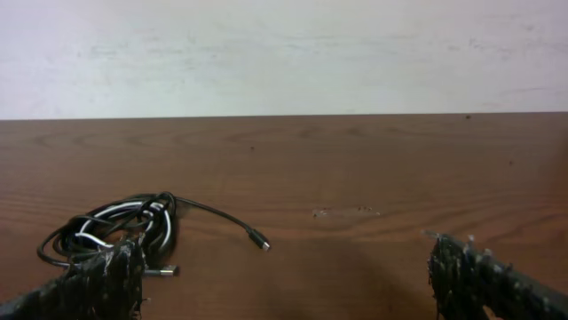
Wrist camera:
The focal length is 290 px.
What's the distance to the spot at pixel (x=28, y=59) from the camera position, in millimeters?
582 millimeters

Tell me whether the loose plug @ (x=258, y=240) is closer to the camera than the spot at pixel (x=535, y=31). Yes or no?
yes

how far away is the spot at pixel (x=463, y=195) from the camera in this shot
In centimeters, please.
36.7 centimeters

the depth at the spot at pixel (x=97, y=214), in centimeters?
33.4 centimeters

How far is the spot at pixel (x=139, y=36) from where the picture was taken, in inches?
21.3 inches

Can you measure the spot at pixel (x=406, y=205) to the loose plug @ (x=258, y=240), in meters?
0.186 meters

